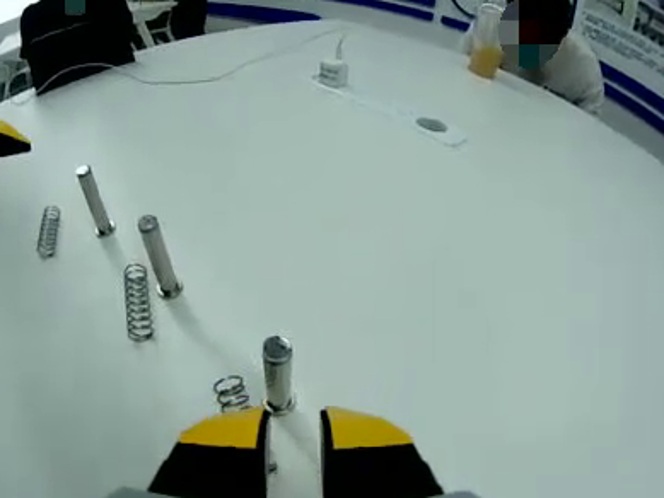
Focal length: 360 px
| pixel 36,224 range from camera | 23.7 centimetres |
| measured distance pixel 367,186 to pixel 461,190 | 9.4 centimetres |
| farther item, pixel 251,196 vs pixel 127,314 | Pixel 251,196 |
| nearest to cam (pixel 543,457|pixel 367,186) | Pixel 543,457 |
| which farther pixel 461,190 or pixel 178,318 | Pixel 461,190 |
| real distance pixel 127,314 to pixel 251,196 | 14.1 centimetres |
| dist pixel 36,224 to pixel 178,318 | 18.2 centimetres |
